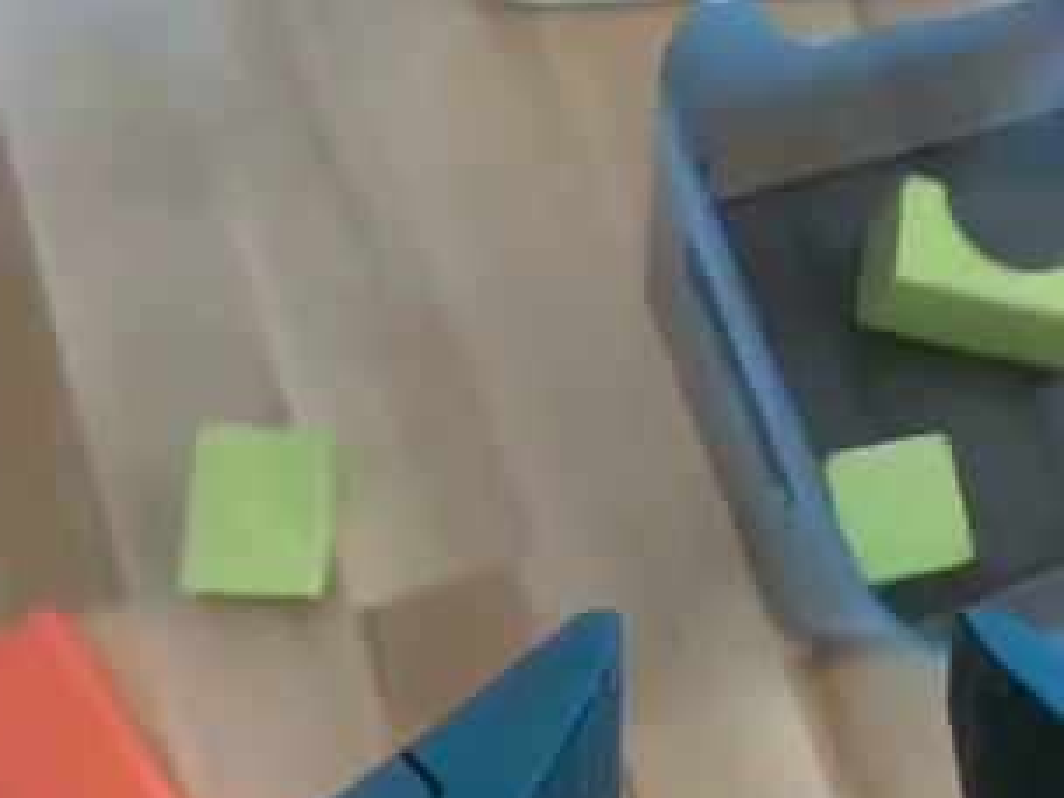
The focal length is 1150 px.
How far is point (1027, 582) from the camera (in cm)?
29.1
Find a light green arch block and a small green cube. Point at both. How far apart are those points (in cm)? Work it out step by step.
Light green arch block: at (995, 271), depth ≈ 27.6 cm
Small green cube: at (897, 505), depth ≈ 25.5 cm
Gap in the image plane ≈ 6.2 cm
Depth gap = 27.6 - 25.5 = 2.1 cm
Distance = sqrt(gap in the image plane^2 + depth gap^2) = sqrt(6.2^2 + 2.1^2) = 6.5 cm
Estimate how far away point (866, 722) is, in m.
0.27
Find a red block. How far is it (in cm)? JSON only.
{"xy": [61, 747], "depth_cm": 22.5}
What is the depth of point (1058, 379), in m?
0.31
